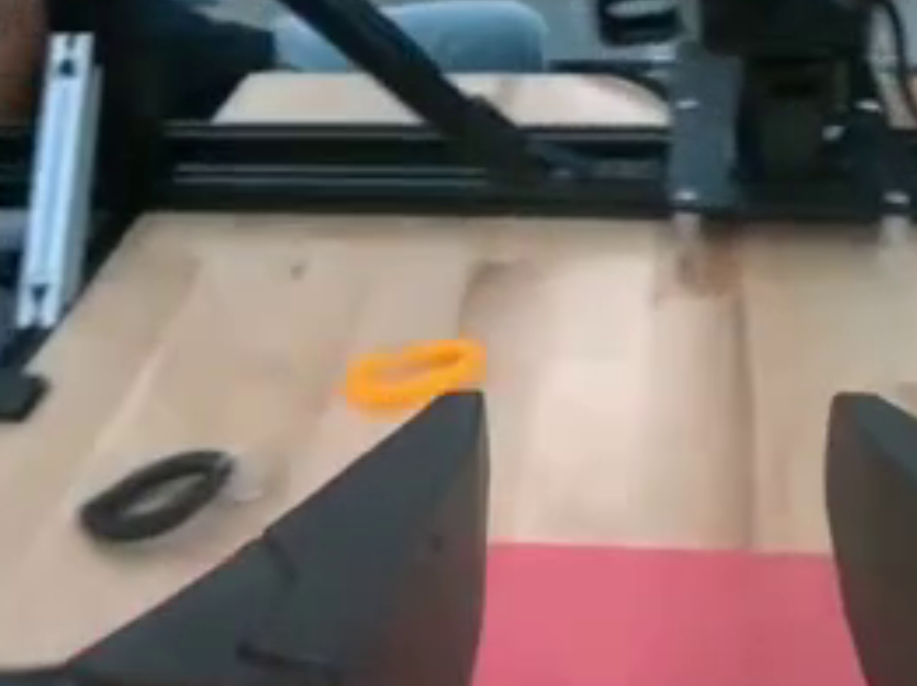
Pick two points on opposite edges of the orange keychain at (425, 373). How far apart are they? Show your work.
Real size ~ 5.9 cm
Opposite edges: (348, 391), (481, 360)
Size in pixels = sqrt((481 - 348)**2 + (391 - 360)**2) = 137 px
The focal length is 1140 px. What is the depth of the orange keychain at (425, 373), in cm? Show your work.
Depth = focal length * real size / size in pixels = 1140 * 5.9 / 137 = 49.1 cm
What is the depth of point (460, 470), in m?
0.09
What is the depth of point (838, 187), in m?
0.59
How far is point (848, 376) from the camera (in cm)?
49.3
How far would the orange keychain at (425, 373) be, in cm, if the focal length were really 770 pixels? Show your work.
Depth = focal length * real size / size in pixels = 770 * 5.9 / 137 = 33.2 cm
